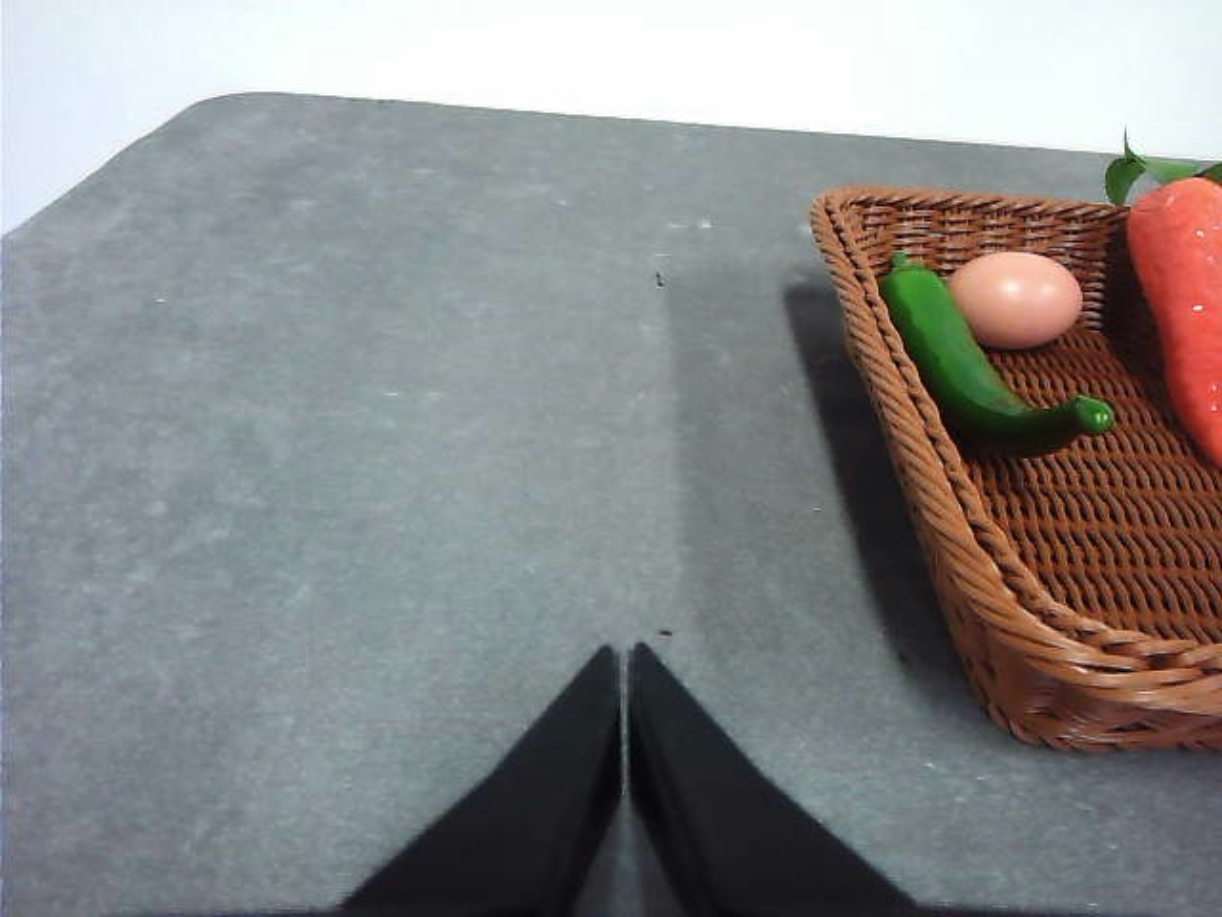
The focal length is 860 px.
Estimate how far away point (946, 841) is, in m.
0.218
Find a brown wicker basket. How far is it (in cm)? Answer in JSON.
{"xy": [1075, 558], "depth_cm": 29.0}
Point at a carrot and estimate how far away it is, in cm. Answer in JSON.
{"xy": [1173, 230], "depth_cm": 37.2}
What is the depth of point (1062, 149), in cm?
68.9
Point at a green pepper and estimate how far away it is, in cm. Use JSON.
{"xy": [974, 396], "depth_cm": 33.2}
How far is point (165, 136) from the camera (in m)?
0.578
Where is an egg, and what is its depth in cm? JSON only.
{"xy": [1016, 297], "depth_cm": 37.8}
